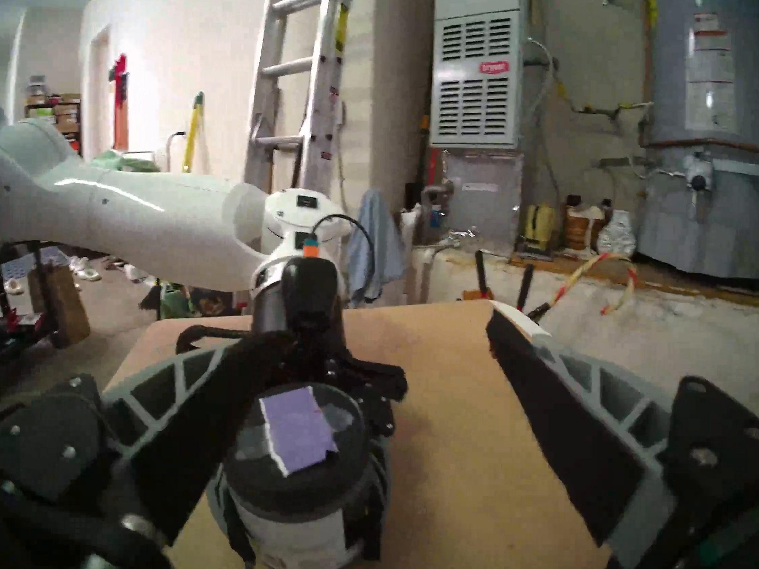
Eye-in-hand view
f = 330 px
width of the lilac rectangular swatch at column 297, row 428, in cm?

Best guess: 2.6 cm.

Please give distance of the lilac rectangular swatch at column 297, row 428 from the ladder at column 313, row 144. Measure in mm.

Estimated: 1196 mm.

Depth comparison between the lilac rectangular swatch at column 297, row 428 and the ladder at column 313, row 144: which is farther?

The ladder sits farther back.

